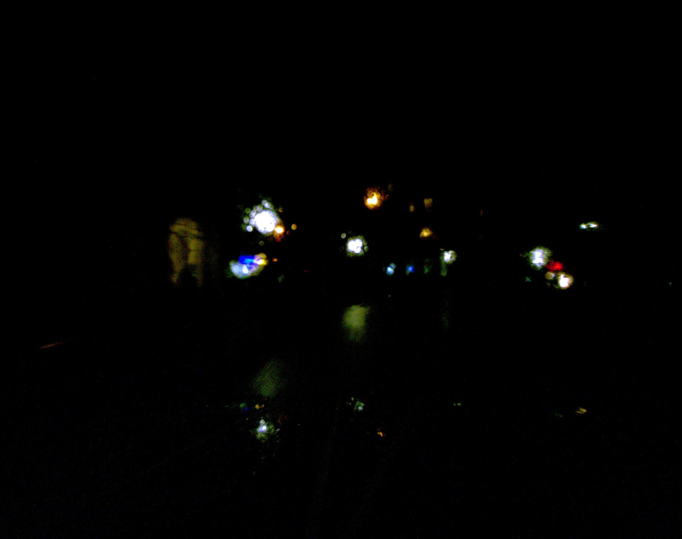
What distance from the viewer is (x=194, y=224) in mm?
9453

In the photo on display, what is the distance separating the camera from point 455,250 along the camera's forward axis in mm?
31933

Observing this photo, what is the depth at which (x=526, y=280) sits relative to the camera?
36.4m

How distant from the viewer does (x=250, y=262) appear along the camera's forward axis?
84.2 feet

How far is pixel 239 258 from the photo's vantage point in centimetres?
2368

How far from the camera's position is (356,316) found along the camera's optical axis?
8948mm

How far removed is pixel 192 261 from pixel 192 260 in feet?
0.16

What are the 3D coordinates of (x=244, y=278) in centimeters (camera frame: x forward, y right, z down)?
(2530, -1031, 68)

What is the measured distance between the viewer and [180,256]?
47.0 ft

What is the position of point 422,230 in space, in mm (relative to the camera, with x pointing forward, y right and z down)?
(30429, 10224, -5258)

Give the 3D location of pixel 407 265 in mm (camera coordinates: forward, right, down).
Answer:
(29195, 7893, -795)

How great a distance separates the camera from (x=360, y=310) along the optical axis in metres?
10.3

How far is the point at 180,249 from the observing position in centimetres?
1427

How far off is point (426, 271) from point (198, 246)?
32641 millimetres
